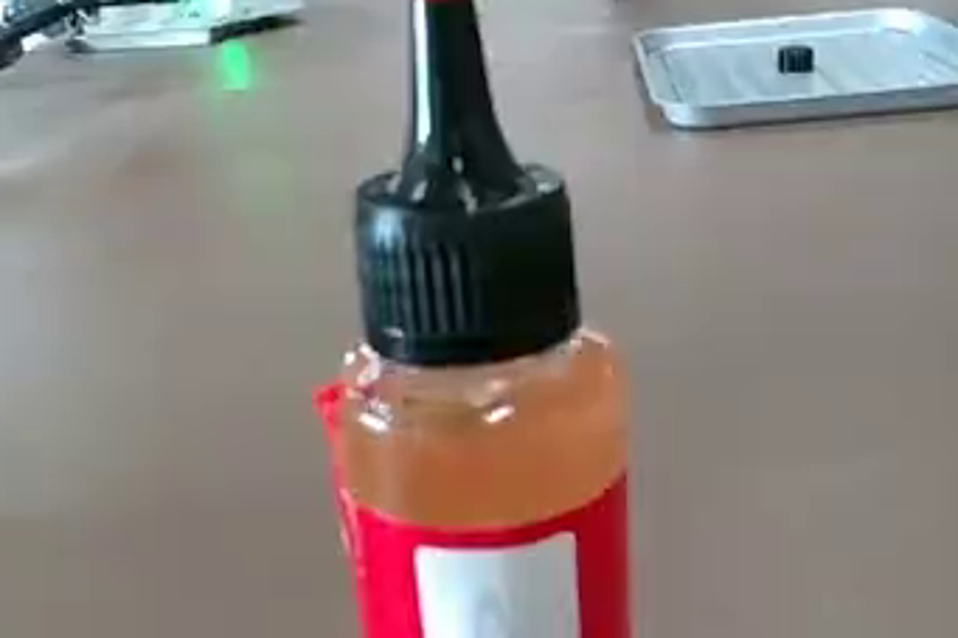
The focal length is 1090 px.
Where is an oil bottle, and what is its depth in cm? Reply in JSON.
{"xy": [473, 406], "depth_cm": 10.6}
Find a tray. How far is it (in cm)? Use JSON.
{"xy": [877, 60], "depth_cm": 65.7}
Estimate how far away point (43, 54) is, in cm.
111.4
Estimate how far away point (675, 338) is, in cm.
32.2
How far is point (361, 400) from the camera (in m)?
0.109
